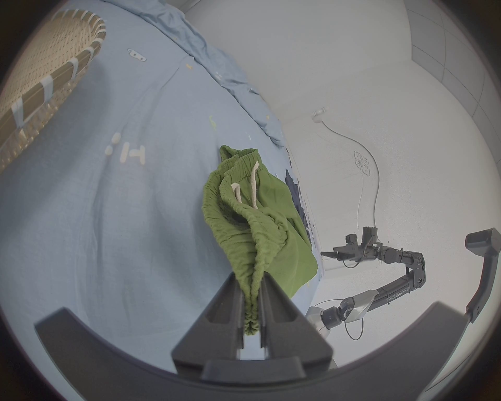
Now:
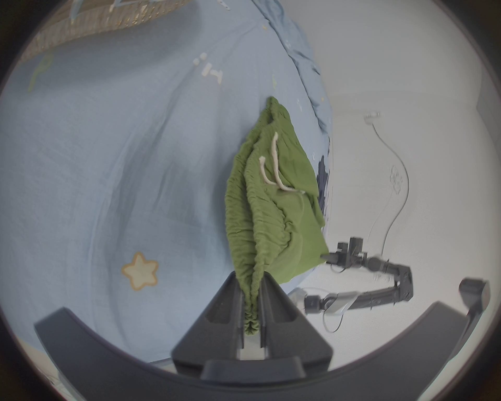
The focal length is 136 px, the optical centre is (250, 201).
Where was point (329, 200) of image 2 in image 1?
[307, 208]
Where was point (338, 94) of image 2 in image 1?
[281, 104]
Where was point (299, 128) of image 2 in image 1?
hidden
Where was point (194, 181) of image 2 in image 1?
[156, 291]
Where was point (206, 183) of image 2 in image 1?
[169, 286]
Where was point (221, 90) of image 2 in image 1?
[149, 169]
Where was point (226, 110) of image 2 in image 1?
[163, 190]
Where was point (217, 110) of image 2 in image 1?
[151, 197]
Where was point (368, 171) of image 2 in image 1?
[333, 166]
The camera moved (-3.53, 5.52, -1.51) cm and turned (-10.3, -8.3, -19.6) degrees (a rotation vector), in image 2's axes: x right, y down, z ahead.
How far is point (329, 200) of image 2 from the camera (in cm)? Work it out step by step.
In image 1: (307, 208)
Lens distortion: too large to triangulate
Depth ≈ 96.8 cm
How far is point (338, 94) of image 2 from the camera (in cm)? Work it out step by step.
In image 1: (281, 104)
Lens distortion: too large to triangulate
Depth ≈ 122.8 cm
